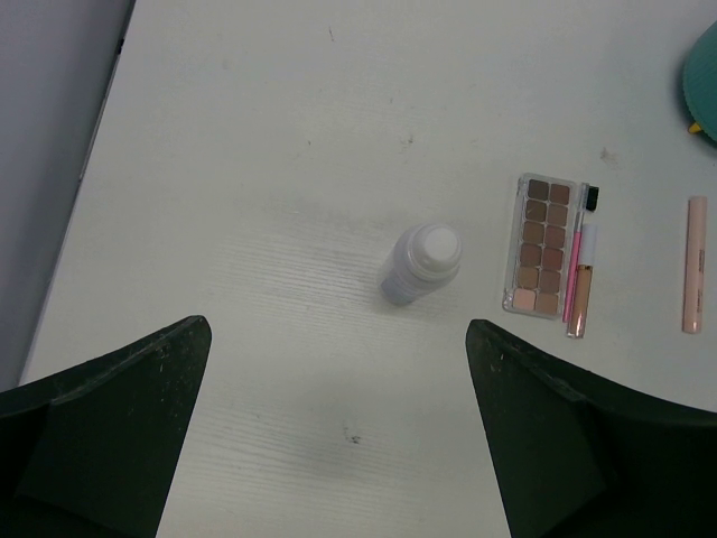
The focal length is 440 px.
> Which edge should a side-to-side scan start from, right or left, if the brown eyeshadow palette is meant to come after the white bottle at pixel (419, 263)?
left
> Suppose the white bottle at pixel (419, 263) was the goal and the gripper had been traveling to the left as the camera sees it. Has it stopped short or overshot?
overshot
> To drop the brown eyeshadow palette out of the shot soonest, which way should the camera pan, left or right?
left
